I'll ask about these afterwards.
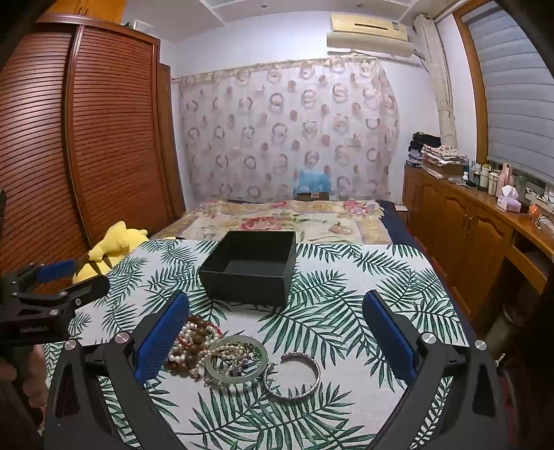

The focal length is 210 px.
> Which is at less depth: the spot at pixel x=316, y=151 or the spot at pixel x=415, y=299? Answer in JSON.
{"answer": "spot at pixel x=415, y=299"}
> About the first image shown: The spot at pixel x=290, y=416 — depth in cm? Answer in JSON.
{"answer_cm": 15}
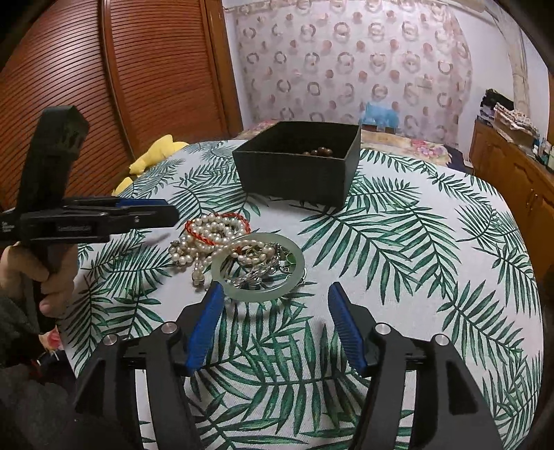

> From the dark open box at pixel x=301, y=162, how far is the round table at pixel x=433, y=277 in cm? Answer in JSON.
{"answer_cm": 16}
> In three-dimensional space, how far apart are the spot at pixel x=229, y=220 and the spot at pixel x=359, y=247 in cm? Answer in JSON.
{"answer_cm": 13}
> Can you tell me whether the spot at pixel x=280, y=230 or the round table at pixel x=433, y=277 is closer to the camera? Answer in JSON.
{"answer": "round table at pixel x=433, y=277"}
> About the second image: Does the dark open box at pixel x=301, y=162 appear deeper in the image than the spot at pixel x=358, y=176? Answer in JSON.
{"answer": false}
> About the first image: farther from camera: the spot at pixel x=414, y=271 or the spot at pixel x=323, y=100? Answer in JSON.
{"answer": "spot at pixel x=323, y=100"}
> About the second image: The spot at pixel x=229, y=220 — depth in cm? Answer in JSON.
{"answer_cm": 22}
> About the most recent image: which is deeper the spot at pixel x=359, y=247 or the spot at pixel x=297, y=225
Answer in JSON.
{"answer": "spot at pixel x=297, y=225"}
